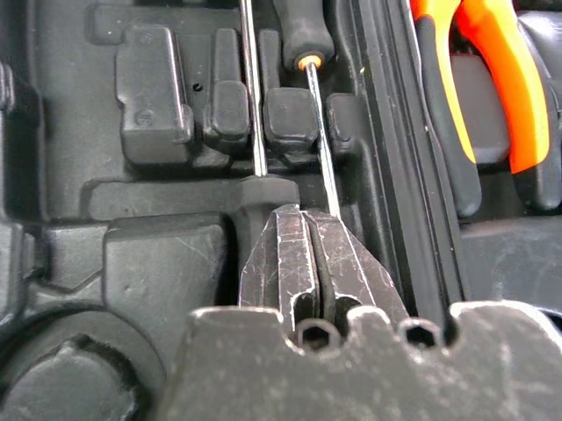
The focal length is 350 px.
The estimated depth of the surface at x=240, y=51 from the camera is 4.7 in.
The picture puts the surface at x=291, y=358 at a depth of 1.8 in.
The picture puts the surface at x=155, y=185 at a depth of 4.4 in.
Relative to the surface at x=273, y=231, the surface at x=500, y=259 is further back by 1.2 in.
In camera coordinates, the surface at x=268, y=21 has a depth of 5.1 in.
